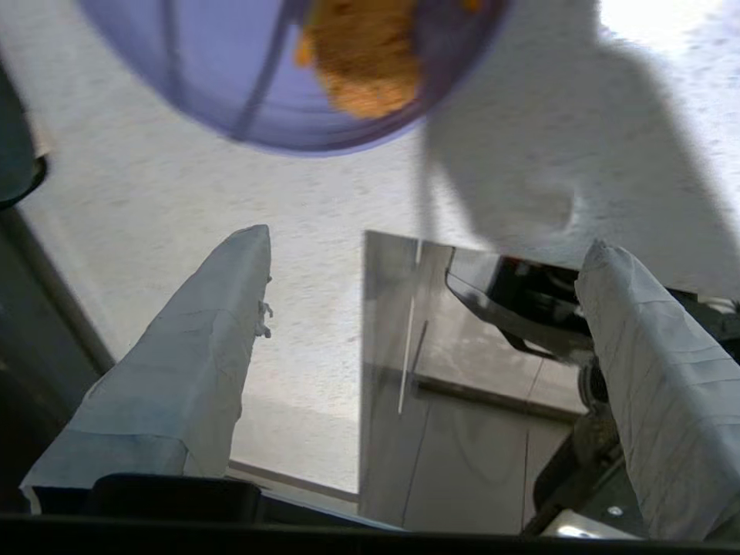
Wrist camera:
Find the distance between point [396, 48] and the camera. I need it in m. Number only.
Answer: 0.214
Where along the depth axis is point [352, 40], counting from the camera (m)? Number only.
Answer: 0.214
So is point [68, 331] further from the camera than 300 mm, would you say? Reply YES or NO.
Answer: YES
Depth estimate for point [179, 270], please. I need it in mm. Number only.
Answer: 349
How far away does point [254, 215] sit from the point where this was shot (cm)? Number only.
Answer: 29.8
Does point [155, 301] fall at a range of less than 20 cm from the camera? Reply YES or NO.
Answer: NO
